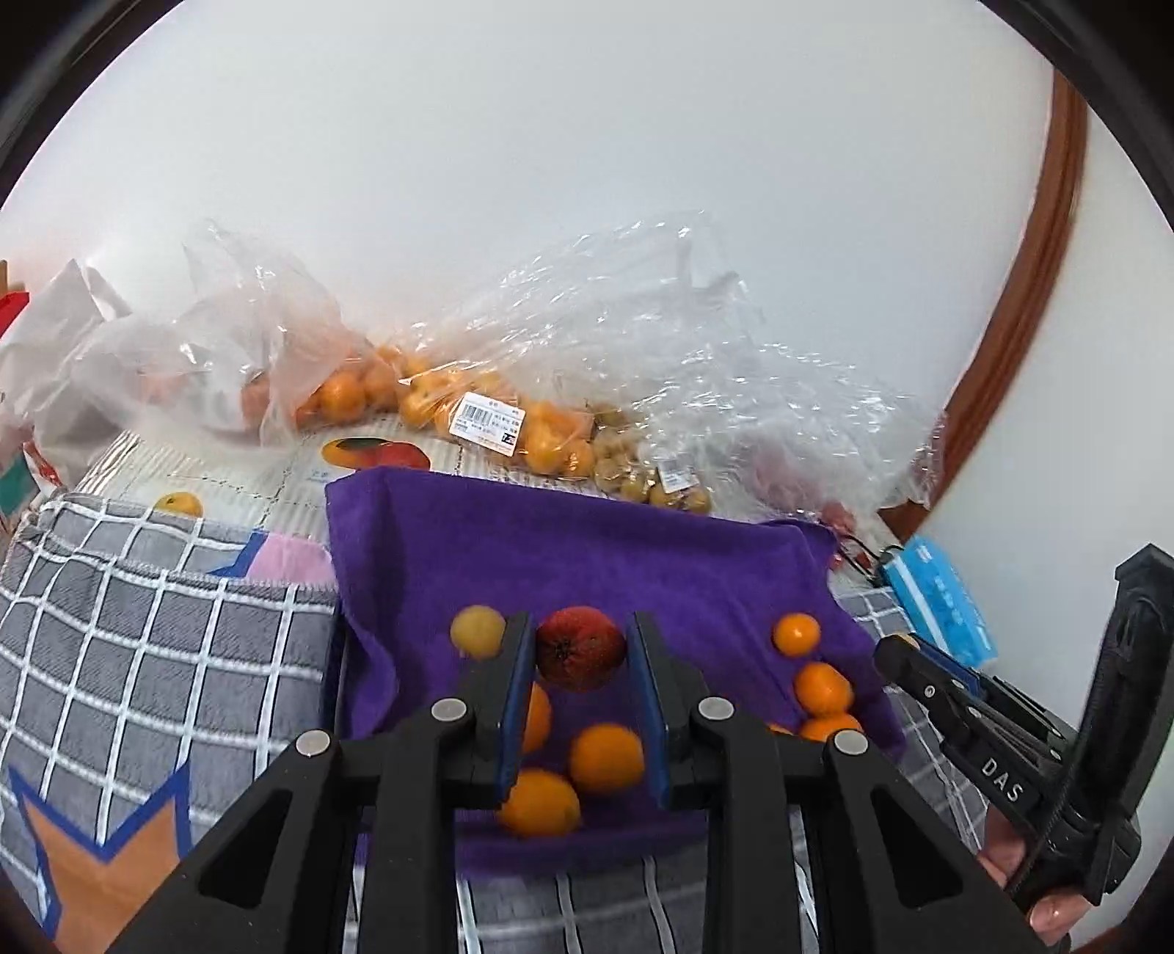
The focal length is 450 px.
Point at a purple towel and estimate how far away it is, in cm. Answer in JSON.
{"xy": [422, 544], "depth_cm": 24.9}
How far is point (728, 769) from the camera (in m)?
0.063
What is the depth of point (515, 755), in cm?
7.8
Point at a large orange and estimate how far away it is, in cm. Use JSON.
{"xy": [821, 690], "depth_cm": 23.6}
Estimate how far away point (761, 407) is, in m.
0.350
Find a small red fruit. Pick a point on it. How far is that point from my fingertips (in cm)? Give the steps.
Where the fingertips would meet: pixel (580, 628), depth: about 13.1 cm
Small red fruit: pixel (580, 647), depth: about 11.1 cm
Ahead = object depth - fingertip depth = 11.1 - 13.1 = -2.0 cm
Right of the fingertips: about 0.0 cm
Down from the fingertips: about 0.0 cm
Distance = sqrt(ahead^2 + right^2 + down^2) = sqrt((-2.0)^2 + 0.0^2 + 0.0^2) = 2.0 cm
